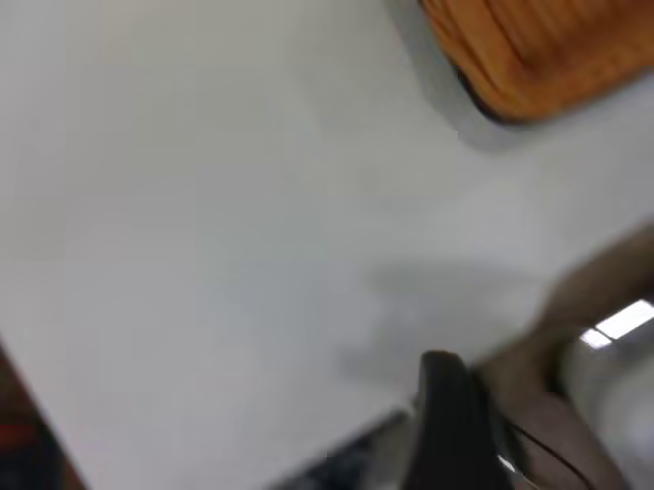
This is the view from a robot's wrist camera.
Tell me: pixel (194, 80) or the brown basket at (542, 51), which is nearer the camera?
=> brown basket at (542, 51)
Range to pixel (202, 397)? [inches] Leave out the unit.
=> 22.0
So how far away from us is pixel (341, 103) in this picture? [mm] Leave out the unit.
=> 540
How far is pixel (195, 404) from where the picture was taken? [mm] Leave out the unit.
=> 561
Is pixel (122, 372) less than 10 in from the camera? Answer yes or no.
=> no
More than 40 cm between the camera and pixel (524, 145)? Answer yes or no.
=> yes
